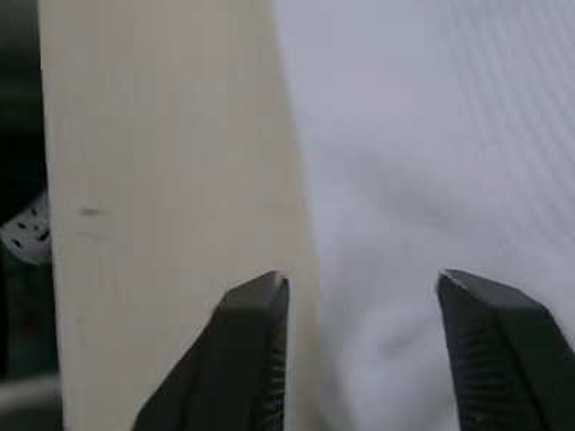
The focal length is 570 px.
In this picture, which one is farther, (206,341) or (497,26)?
(497,26)

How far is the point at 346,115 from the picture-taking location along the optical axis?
4.99 inches

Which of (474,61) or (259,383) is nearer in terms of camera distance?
(259,383)

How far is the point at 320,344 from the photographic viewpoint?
113mm

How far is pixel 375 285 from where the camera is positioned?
0.370ft

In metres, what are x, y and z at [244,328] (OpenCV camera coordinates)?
(-0.006, 0.015, 0.075)

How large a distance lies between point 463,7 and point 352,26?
2.6 cm

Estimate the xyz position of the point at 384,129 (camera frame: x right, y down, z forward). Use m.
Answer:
(0.021, -0.019, 0.124)

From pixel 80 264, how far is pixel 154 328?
23 mm

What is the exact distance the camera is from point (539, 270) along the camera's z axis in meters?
0.11

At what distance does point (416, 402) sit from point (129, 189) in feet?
0.26

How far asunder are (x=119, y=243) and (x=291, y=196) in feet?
0.13

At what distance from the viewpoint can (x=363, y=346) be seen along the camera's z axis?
110 millimetres

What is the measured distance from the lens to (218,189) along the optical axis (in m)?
0.13

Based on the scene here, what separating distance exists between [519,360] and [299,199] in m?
0.07

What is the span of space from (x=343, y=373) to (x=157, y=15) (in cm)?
10.0

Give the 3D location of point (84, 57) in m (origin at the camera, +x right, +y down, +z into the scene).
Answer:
(-0.051, -0.040, 0.147)

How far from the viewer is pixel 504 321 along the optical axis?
7.1 cm

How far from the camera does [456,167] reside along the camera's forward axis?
11.8 cm

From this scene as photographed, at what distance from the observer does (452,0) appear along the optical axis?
13.2 centimetres

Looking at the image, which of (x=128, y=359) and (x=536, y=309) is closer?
(x=536, y=309)
